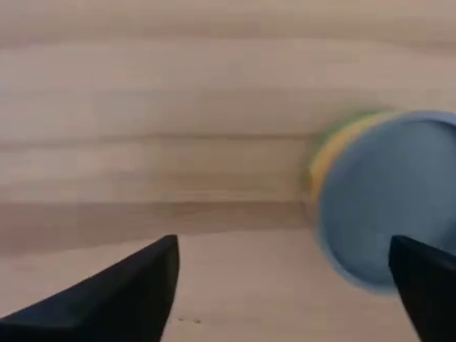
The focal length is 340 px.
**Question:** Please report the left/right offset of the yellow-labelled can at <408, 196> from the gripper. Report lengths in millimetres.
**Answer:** 51mm to the right

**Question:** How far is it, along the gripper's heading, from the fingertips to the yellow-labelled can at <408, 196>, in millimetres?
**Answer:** 32mm

